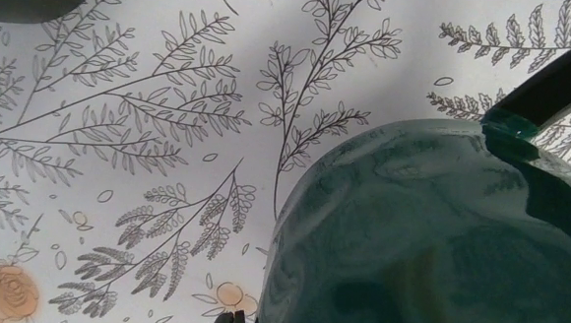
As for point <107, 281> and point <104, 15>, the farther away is point <107, 281>.
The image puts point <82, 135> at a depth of 156 mm.
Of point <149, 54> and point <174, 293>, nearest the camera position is point <149, 54>.
